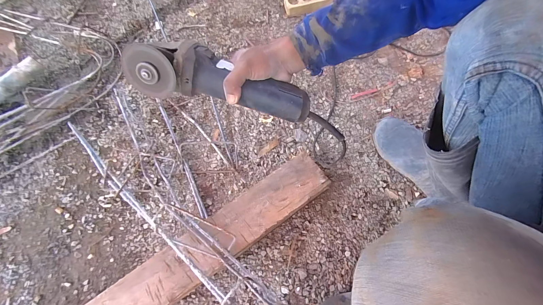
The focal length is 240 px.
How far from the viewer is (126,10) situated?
33.35 inches

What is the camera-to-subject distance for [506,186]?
0.956ft

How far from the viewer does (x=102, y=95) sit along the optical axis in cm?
71.7

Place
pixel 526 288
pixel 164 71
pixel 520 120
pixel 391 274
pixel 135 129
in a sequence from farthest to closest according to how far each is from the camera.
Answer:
pixel 135 129
pixel 164 71
pixel 520 120
pixel 391 274
pixel 526 288

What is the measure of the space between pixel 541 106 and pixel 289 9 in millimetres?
741

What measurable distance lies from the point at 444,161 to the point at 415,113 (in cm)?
36.9

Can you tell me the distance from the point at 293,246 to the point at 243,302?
14.9cm

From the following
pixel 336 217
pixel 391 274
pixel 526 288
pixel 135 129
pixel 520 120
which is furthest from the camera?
pixel 135 129

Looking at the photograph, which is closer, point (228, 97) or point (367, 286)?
point (367, 286)

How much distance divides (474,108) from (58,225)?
817mm

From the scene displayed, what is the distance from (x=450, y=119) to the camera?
1.026 feet

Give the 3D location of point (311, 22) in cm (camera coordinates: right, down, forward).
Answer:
(5.4, -17.5, 32.5)

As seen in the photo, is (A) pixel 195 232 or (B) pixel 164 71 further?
(A) pixel 195 232

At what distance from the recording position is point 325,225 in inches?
21.39

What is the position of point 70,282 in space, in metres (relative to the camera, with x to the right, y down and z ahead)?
(-0.434, 0.281, 0.520)

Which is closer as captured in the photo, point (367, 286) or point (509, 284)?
point (509, 284)

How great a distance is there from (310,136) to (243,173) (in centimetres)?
19.7

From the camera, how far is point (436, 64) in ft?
2.323

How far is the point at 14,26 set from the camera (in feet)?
2.528

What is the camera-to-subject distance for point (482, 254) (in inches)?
5.20

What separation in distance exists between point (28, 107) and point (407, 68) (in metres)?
1.019

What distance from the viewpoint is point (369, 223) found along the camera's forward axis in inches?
21.32

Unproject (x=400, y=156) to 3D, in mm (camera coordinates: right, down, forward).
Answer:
(294, 8, 549)
